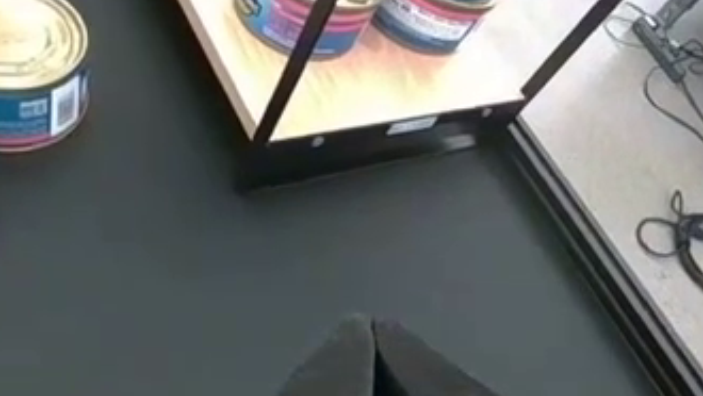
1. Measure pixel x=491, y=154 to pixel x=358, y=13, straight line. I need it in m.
0.158
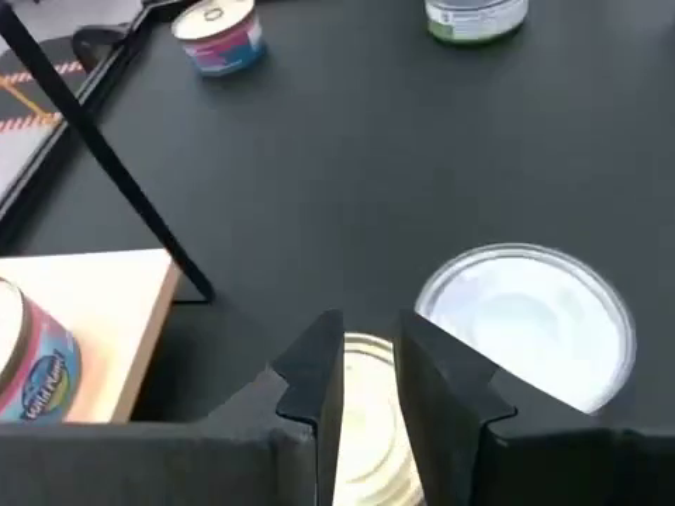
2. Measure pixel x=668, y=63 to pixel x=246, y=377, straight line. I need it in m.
0.351
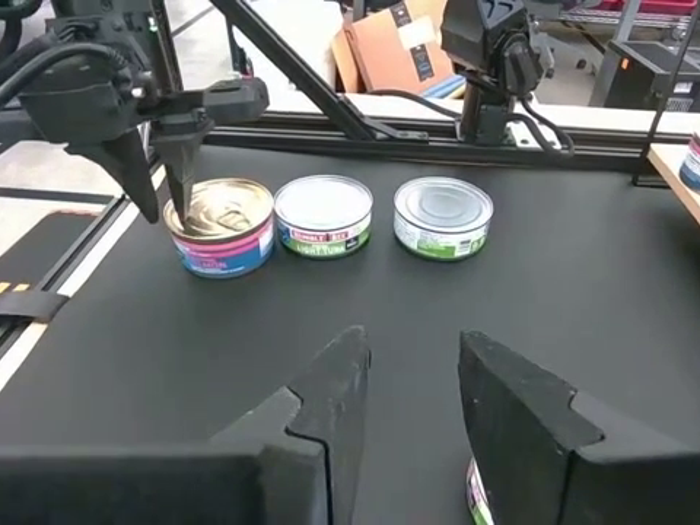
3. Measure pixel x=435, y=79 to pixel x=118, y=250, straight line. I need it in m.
2.027
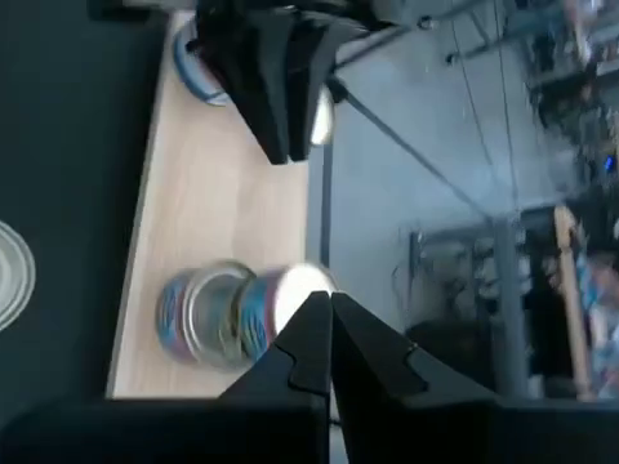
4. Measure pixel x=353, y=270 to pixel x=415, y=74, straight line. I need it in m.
1.657
